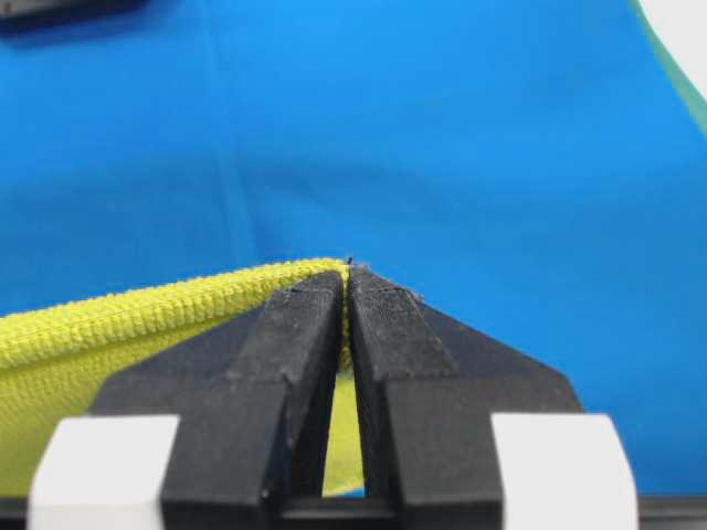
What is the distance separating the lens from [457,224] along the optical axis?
34.1 cm

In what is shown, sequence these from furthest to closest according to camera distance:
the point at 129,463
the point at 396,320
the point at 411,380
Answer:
the point at 396,320, the point at 411,380, the point at 129,463

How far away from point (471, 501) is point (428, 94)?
33.1 cm

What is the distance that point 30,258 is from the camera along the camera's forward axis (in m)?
0.343

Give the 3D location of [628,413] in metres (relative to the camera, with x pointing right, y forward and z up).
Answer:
(0.120, 0.294, -0.064)

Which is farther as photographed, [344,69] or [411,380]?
[344,69]

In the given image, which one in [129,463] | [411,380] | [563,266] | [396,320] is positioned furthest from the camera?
[563,266]

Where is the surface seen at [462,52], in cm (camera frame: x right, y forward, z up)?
(6.8, 39.2, 11.6)

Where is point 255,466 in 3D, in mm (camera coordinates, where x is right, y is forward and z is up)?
(-9, 73, -21)

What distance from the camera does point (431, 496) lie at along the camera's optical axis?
0.231 feet

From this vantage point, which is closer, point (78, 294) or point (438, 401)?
point (438, 401)

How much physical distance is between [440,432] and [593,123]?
0.322 m

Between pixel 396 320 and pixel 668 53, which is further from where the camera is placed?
pixel 668 53

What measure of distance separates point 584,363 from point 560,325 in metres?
0.020

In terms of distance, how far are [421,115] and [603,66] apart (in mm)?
106

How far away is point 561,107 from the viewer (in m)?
0.372

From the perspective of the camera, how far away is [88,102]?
15.27 inches

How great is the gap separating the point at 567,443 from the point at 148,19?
402mm

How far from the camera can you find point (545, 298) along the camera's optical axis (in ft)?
1.051

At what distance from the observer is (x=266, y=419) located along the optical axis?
0.081 metres

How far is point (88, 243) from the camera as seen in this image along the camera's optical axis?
345mm

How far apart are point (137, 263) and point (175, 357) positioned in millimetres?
249

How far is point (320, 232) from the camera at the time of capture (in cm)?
34.2
